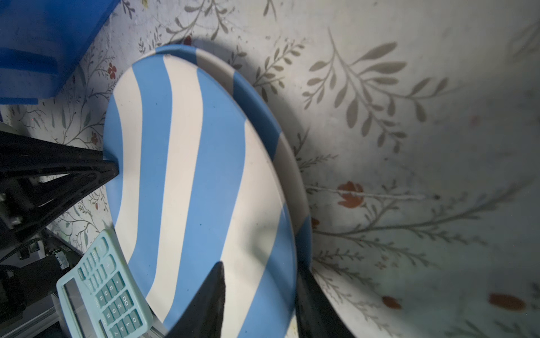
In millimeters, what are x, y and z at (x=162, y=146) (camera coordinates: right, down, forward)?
(-69, -12, 133)

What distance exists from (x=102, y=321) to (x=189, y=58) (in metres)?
0.319

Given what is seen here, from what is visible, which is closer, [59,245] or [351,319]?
[351,319]

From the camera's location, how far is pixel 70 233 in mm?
342

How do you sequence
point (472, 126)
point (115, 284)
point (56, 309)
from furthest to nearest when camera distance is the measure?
point (56, 309), point (115, 284), point (472, 126)

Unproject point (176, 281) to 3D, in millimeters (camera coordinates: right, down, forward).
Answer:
(-68, 89, 153)

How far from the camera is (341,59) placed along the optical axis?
0.262ft

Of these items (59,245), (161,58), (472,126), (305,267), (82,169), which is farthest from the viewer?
(59,245)

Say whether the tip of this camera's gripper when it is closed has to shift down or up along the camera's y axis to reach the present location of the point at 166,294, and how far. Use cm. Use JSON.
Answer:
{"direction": "down", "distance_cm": 5.5}

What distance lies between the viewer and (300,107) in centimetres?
9.2

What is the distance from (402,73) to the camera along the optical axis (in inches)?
2.79

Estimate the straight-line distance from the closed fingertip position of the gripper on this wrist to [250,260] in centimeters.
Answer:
1.3

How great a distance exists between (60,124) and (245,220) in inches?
12.95

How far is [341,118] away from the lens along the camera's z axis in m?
0.084

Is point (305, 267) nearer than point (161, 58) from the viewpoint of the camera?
Yes

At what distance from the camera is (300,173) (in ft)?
0.322

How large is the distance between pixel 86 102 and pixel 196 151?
0.192m

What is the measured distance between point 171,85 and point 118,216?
15.1cm

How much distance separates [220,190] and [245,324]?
0.078 meters

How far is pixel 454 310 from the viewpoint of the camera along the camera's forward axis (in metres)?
0.076

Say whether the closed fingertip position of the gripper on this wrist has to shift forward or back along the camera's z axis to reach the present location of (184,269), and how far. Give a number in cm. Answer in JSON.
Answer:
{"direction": "forward", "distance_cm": 4.9}

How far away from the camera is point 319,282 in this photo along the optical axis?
10.4 centimetres

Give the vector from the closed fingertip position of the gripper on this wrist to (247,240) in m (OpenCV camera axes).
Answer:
(-0.006, -0.011, 0.011)

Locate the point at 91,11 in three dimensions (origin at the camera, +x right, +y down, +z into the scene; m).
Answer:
(-0.132, -0.112, 0.147)

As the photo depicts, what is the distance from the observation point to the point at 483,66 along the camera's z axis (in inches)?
2.38

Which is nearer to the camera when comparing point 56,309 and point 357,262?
point 357,262
